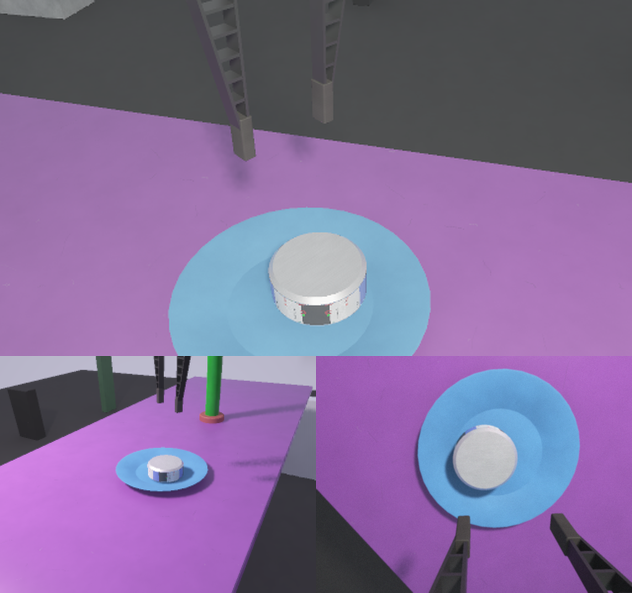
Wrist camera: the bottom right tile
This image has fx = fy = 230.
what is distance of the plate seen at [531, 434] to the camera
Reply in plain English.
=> Depth: 324mm.
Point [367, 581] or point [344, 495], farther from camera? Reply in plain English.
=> Point [367, 581], by depth.
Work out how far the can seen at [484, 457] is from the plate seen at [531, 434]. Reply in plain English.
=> Approximately 81mm.
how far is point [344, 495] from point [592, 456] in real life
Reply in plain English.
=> About 378mm apart.
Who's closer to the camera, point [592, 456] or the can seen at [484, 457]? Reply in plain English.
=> The can seen at [484, 457] is closer to the camera.
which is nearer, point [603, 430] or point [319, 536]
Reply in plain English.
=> The nearer one is point [603, 430].
